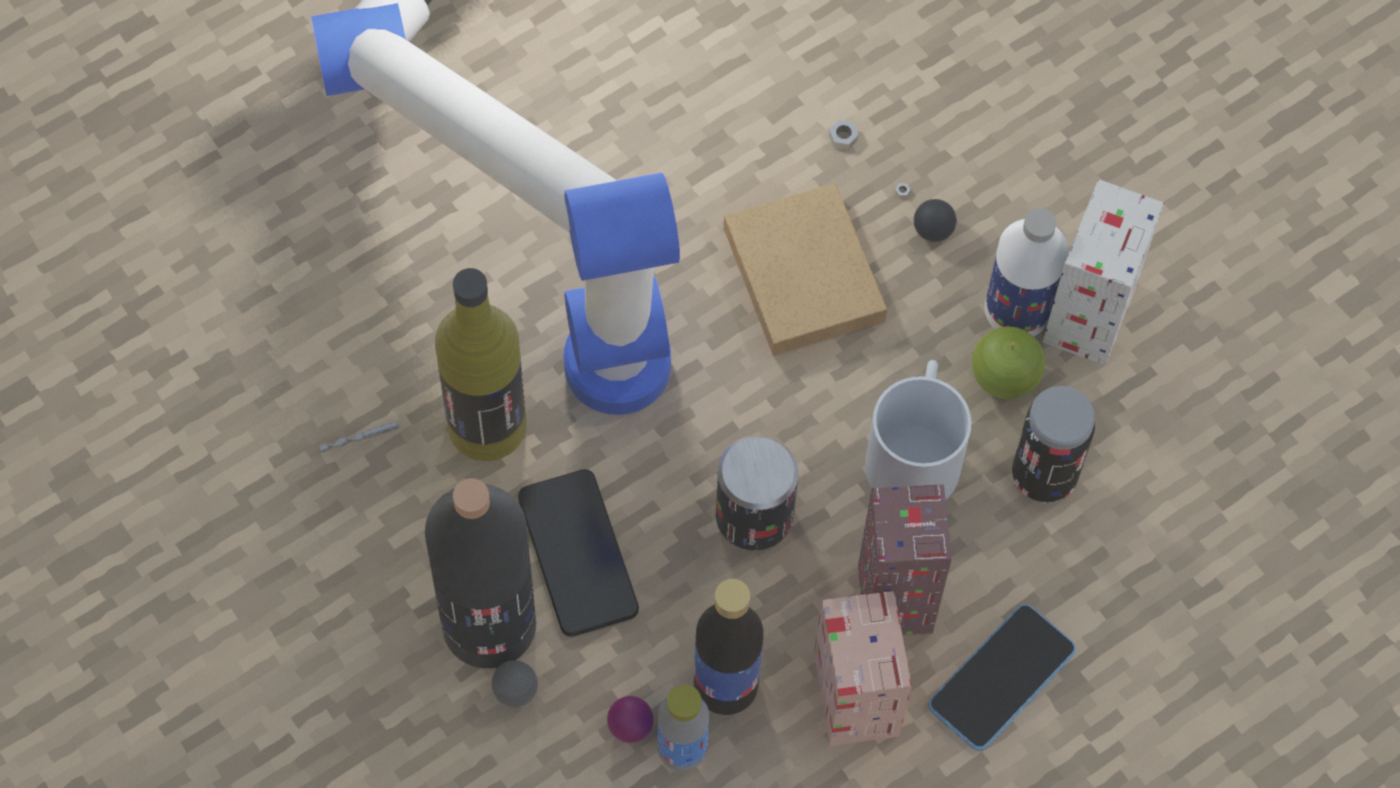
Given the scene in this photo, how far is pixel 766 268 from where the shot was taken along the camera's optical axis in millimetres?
2876

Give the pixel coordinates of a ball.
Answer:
(935,220)

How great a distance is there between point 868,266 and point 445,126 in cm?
45.5

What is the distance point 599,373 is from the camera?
2.812m

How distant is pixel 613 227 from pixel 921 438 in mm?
484

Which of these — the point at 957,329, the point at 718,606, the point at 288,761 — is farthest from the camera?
the point at 957,329

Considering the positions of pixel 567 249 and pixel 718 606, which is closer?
pixel 718 606

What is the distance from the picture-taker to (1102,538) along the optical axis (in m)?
2.793

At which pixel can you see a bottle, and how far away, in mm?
(481,573), 2516 mm

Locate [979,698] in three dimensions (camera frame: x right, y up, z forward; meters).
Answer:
(0.257, -0.280, 2.716)

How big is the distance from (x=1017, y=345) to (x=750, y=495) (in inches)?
12.38

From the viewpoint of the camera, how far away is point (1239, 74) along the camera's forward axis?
3009 mm

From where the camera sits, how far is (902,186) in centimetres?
294.3

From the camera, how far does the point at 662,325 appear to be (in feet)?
8.980

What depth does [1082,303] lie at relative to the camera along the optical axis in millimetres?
2778

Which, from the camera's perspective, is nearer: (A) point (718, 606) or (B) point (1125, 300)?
(A) point (718, 606)

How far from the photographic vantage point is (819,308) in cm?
285.9

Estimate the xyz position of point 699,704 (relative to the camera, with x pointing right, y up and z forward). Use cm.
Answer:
(0.0, -27.1, 257.9)

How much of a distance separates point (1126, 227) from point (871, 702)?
511mm
